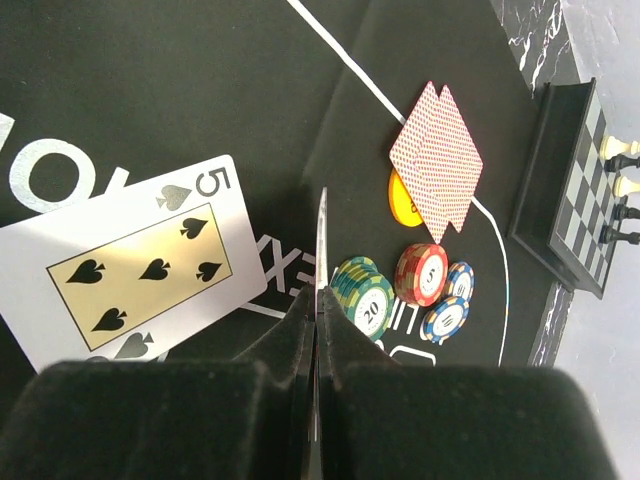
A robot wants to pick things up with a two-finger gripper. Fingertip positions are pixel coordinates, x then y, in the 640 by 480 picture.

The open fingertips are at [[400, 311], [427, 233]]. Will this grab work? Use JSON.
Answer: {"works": true}

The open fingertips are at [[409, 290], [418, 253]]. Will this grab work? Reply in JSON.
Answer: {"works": false, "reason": "too_narrow"}

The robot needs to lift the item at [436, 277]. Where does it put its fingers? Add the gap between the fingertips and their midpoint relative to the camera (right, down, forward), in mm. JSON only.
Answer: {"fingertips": [[402, 318], [426, 226]], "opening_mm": 63, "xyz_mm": [62, 18, 258]}

